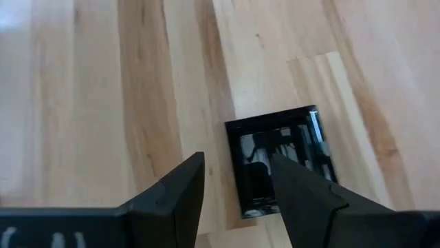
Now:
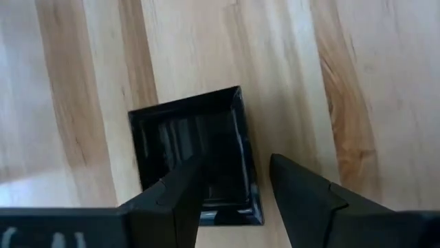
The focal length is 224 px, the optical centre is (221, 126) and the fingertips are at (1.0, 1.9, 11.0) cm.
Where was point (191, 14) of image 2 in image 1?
[263, 63]
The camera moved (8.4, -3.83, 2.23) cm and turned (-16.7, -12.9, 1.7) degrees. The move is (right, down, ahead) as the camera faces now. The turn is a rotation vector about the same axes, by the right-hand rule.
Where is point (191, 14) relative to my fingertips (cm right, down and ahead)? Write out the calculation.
Same point in image 1: (263, 63)
Lens distortion: small
Without the rotation = (263, 63) rotated by (16.7, 12.9, -1.7) degrees = (326, -28)
Disparity in x = 326 - 191 = 135 px
Pixels from centre = 326 - 221 = 105 px
Depth = (focal length * move right - pixels from centre * move ahead) / disparity = (224 * 8.4 - 105 * 2.23) / 135 = (1881.6 - 234.15) / 135 = 1647.45 / 135 = 12.2 cm
Right of the camera = (x - centre x) * depth / focal length = (191 - 221) * 12.2 / 224 = -1.6 cm
Down from the camera = (y - centre y) * depth / focal length = (14 - 126) * 12.2 / 224 = -6.1 cm
Offset = (right, down, depth) - fingertips = (-1.6, -6.1, 12.2) - (1.0, 1.9, 11.0) = (-2.6, -8.0, 1.2) cm
Between the fingers? no
